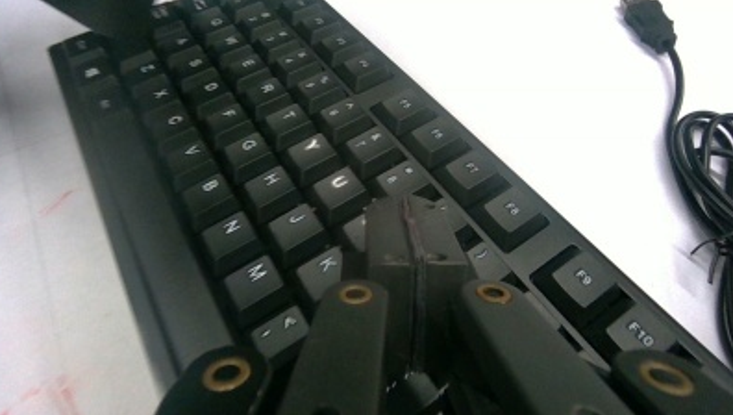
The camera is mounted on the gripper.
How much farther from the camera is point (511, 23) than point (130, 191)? 7.8 cm
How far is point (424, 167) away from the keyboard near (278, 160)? 5.3 cm
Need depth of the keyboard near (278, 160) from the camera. 14.8 cm
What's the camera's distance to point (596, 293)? 11.1 cm
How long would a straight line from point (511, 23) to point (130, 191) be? 20.2 cm
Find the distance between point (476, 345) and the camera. 6.2 cm
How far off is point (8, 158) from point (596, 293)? 23.0 cm
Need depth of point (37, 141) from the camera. 17.5 cm
